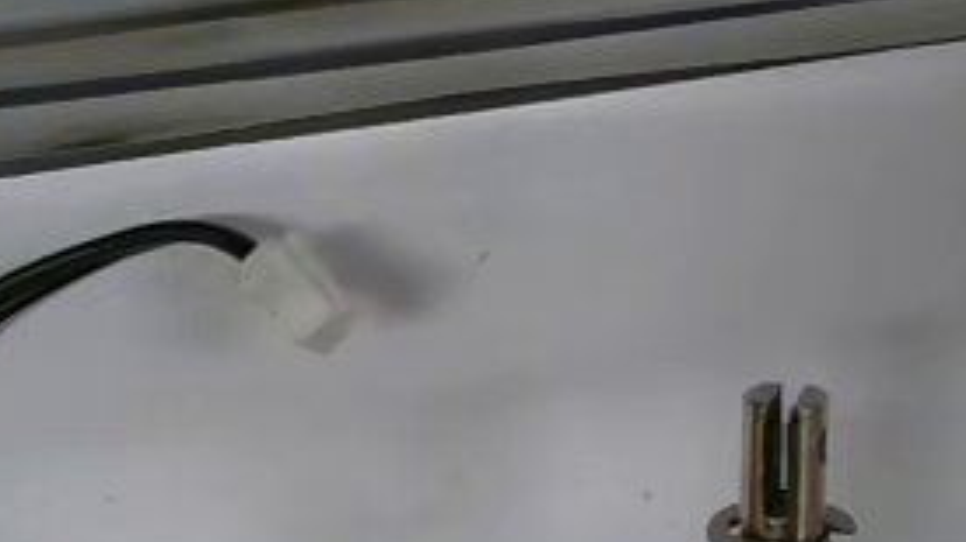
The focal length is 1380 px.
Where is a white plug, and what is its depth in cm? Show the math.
Position in the image: (295, 281)
Opposite edges: (259, 245), (342, 335)
Apparent size = √((342 − 259)² + (335 − 245)²) = 122 px
True size ≈ 1.0 cm
Depth = focal length × true size ÷ apparent size = 1380 × 1.0 ÷ 122 = 11.3 cm
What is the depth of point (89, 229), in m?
0.109
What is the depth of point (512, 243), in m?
0.113
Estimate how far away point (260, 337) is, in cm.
11.3
